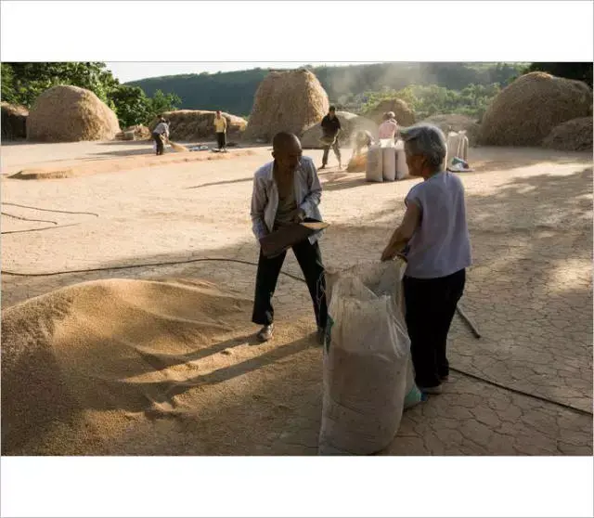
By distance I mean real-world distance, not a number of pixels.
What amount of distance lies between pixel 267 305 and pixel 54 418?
135cm

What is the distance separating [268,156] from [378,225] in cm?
890

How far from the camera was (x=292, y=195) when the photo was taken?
314 centimetres

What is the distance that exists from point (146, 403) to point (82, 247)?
3.60 metres

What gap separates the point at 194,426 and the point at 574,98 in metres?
15.4

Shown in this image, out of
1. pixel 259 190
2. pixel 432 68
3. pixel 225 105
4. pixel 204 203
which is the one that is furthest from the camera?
pixel 225 105

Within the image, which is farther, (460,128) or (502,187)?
(460,128)

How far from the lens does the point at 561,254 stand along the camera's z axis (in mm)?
5020

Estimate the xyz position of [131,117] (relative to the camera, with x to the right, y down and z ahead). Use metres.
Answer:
(-8.73, -7.46, 28.39)

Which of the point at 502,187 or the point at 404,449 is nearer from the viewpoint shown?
the point at 404,449

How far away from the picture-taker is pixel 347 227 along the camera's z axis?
6.37 metres

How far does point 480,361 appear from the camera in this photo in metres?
3.12

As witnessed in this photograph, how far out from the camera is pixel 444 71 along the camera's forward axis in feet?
147

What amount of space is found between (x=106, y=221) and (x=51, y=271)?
2.21m

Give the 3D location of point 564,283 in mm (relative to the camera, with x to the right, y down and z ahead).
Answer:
(2128, 195, 4281)

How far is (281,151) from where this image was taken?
2.94 meters

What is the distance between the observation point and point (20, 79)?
25547 millimetres

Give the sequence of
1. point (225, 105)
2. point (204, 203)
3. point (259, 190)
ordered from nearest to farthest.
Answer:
point (259, 190)
point (204, 203)
point (225, 105)

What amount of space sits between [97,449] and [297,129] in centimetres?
1737

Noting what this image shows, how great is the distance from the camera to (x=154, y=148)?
18.3 meters

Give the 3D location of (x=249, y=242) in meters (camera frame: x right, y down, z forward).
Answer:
(-0.52, -0.18, 5.83)

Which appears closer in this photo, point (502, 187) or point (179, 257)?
point (179, 257)

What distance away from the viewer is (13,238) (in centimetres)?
639
